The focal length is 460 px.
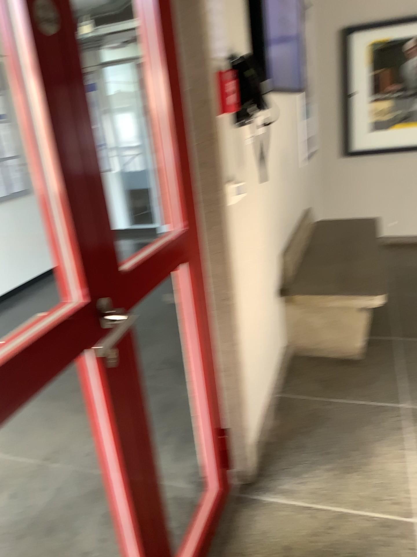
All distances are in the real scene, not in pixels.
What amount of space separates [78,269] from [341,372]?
2.03 metres

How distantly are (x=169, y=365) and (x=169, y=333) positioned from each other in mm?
479

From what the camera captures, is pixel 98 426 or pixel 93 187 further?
pixel 98 426

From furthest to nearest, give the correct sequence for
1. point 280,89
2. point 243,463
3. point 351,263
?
point 280,89
point 351,263
point 243,463

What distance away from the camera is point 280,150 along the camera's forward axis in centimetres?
286

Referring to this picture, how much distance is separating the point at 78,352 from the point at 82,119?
0.45 metres

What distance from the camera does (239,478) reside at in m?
1.89

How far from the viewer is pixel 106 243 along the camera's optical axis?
1.01 metres

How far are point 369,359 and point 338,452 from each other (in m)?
0.84

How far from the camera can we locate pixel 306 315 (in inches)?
106

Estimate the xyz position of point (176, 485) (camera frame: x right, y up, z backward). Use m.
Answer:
(-0.14, -0.86, -1.92)

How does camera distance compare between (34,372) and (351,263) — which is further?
(351,263)

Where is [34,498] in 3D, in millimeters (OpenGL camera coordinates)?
(-730, -924, -1938)

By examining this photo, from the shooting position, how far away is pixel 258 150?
2.31 m

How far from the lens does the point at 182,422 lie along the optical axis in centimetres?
229

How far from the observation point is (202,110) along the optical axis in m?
1.43

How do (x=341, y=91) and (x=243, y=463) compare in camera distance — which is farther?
(x=341, y=91)

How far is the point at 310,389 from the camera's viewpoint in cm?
246

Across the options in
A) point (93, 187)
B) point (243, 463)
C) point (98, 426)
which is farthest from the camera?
point (243, 463)

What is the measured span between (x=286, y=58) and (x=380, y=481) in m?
3.80

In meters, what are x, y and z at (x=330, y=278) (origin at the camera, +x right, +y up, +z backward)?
(0.70, -0.01, -2.69)

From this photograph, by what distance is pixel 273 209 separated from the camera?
2.60 metres

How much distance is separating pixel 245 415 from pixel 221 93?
4.06 ft
